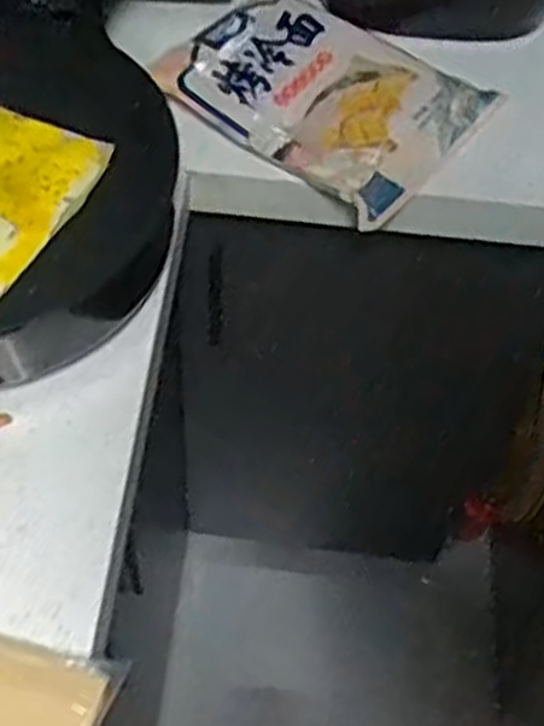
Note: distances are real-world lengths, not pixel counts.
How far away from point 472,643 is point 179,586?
0.470 m

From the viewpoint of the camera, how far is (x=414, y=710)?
1500mm

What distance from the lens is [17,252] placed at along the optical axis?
2.159ft

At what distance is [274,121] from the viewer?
80.9 centimetres

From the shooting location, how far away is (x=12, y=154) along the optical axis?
706mm

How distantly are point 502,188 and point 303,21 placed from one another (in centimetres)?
25.5

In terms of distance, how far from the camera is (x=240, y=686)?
4.785 ft

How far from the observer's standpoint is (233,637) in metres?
1.467

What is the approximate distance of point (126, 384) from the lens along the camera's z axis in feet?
2.085

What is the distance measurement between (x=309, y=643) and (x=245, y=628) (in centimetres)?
10.4

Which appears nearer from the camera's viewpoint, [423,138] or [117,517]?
[117,517]

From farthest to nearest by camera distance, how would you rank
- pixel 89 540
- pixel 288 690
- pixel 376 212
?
pixel 288 690 → pixel 376 212 → pixel 89 540

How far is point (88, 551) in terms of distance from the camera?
593 millimetres

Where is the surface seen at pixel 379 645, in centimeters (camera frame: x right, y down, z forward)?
(16.6, 43.9, 151.3)

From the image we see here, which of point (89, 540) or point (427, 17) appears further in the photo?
point (427, 17)

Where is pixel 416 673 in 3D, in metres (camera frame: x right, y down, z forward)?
(0.223, 0.481, 1.511)

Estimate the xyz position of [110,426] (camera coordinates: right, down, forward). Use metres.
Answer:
(-0.106, 0.041, 0.626)

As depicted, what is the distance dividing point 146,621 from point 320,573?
27.6 centimetres

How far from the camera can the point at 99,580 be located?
0.586 meters

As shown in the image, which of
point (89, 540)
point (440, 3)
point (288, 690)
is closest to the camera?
point (89, 540)

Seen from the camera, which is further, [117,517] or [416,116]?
[416,116]

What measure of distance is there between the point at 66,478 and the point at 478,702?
1.103 metres

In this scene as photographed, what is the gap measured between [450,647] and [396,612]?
0.324ft
